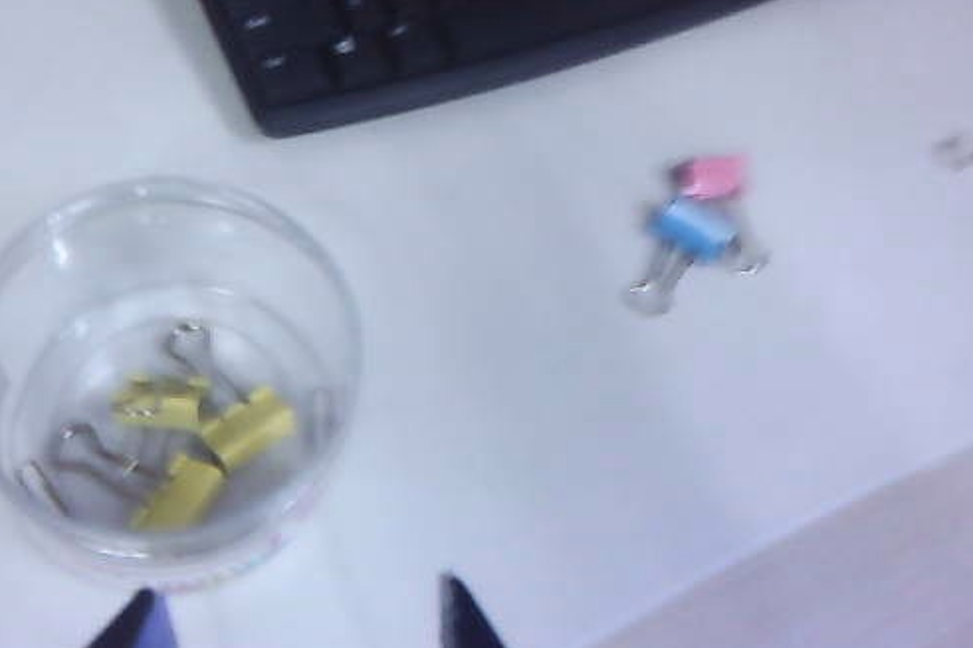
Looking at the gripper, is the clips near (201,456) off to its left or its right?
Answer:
Left
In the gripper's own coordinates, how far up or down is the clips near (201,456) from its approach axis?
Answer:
108 mm down
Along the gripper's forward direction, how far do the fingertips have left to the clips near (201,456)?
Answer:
About 143 mm
